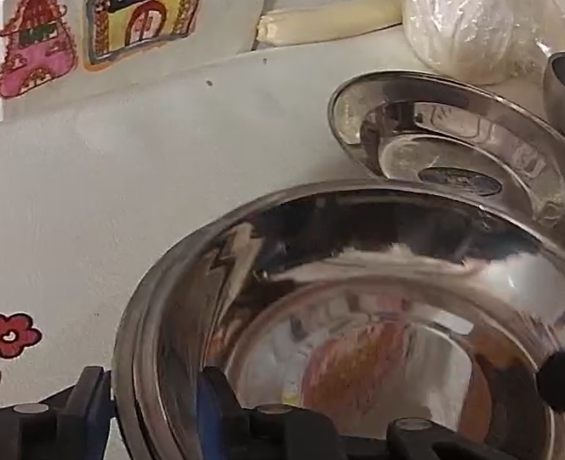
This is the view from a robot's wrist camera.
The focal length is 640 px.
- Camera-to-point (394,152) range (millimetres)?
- Roughly 350 millimeters
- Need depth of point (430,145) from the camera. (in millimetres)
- Roughly 365 millimeters
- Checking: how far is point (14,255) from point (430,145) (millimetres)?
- Roughly 239 millimeters
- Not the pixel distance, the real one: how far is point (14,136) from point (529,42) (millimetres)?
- Roughly 365 millimeters
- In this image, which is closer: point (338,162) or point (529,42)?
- Point (338,162)
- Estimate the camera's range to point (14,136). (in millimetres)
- Roughly 291 millimeters
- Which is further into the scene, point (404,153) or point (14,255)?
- Point (404,153)
